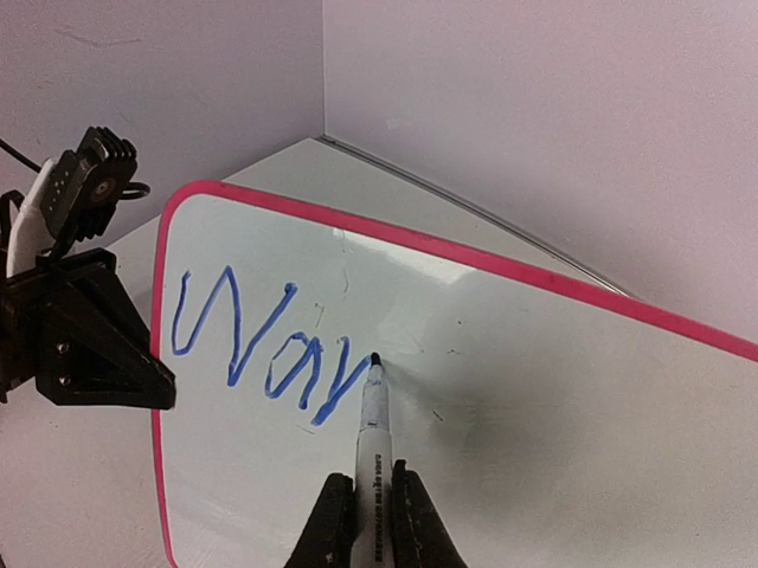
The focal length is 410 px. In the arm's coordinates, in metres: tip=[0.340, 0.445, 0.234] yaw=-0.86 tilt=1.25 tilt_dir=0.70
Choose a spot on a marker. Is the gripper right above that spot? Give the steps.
Marker: pixel (373, 420)
Going straight down, the gripper lands at: (379, 487)
Gap right in the image ≈ -0.001 m
Gap up in the image ≈ 0.022 m
Image right, in the arm's axes = (cos(yaw), sin(yaw)) = (cos(-0.86), sin(-0.86)) = (0.652, -0.758)
Image up, in the arm's axes = (-sin(yaw), cos(yaw)) = (0.758, 0.652)
Move = gap right · image right + gap up · image up = -0.001 · (0.652, -0.758) + 0.022 · (0.758, 0.652) = (0.016, 0.015) m
Target = tip + move = (0.340, 0.445) + (0.016, 0.015) = (0.356, 0.460) m
Distance to move = √(0.016² + 0.015²) = 0.022 m
Lined up (within 0.02 m)? 0.022 ≥ 0.02, so no
